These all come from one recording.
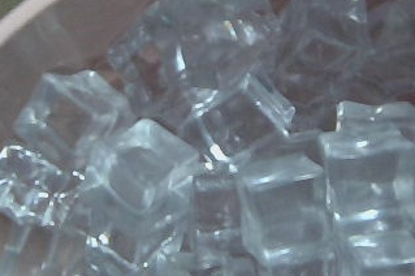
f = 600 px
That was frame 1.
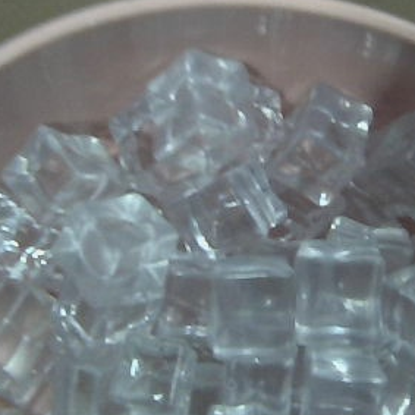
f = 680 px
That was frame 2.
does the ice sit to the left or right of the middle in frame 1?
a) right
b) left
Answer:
b)
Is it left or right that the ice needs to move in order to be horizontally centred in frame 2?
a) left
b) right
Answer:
a)
